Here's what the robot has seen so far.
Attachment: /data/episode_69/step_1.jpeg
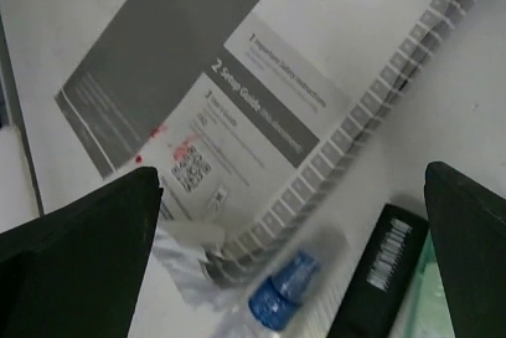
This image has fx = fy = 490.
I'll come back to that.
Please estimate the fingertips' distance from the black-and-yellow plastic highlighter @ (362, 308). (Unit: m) 0.113 metres
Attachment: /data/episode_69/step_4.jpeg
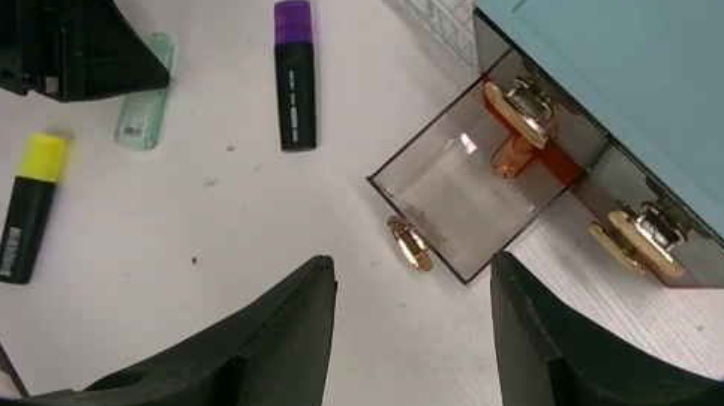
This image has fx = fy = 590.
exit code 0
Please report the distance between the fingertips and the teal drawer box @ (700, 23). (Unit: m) 0.169 metres
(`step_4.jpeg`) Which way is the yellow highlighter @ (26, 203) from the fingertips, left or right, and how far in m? Left 0.274 metres
